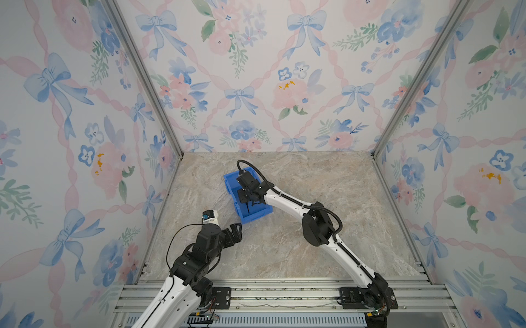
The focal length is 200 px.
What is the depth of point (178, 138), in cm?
117.2
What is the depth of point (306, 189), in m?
1.073
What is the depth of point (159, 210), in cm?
104.3
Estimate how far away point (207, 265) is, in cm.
58.5
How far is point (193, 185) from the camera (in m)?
1.086
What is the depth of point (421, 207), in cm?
90.6
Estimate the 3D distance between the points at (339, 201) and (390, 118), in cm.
51.4
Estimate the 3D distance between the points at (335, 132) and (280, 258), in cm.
73.3
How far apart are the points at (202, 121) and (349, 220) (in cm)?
89.3
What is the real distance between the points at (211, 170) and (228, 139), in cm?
20.5
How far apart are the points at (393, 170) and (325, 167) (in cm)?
34.9
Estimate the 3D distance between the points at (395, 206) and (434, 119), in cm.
44.5
